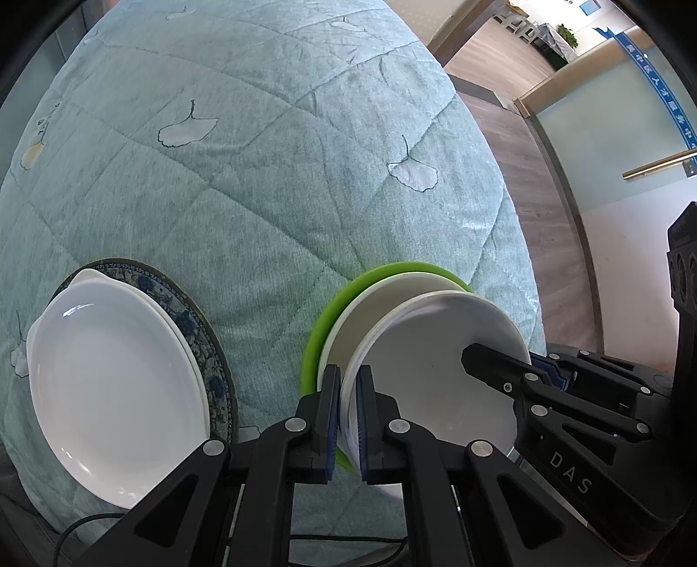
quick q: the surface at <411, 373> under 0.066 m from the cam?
no

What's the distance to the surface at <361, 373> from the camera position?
about 0.109 m

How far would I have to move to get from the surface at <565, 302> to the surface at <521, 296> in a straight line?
about 1.428 m

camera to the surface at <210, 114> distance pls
about 0.145 m

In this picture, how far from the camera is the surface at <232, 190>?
about 0.152 m

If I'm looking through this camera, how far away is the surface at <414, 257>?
about 0.191 m

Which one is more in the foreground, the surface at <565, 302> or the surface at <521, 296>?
the surface at <521, 296>

